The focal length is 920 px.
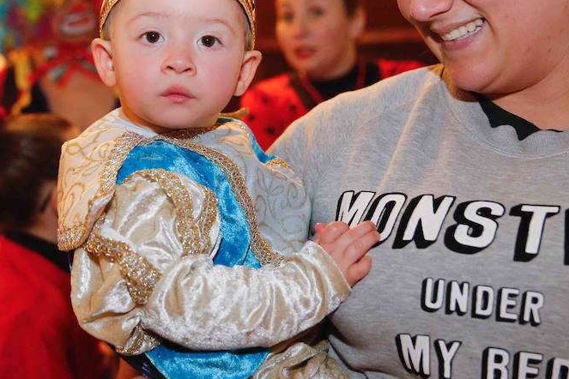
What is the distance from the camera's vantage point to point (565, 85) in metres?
1.43

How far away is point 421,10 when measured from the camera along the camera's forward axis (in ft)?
4.51

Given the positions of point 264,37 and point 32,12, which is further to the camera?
point 264,37

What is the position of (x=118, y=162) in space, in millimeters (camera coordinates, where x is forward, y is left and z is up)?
(1346, 246, 40)

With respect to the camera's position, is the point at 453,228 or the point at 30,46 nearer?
the point at 453,228

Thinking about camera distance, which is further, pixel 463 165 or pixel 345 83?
pixel 345 83

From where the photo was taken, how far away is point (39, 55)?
3517 millimetres

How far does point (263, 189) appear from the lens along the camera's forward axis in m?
1.57

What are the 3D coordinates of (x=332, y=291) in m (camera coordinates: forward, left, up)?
(1.37, -0.07, -0.15)

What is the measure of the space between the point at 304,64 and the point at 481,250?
2.61 metres

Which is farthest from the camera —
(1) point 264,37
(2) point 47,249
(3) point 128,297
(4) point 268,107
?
(1) point 264,37

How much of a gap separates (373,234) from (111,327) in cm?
42

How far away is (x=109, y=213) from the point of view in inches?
52.6

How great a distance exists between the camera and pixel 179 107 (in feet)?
4.67

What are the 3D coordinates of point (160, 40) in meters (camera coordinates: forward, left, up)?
(1.43, 0.20, 0.24)

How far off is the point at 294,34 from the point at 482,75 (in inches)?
99.1

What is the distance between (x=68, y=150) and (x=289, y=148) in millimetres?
431

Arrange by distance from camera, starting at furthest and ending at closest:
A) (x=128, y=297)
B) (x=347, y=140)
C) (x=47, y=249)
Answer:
1. (x=47, y=249)
2. (x=347, y=140)
3. (x=128, y=297)

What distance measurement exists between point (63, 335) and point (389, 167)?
116cm

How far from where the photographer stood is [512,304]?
1.30 metres

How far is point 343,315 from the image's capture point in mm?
1450

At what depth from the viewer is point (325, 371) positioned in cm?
153

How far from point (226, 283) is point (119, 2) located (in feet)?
1.68
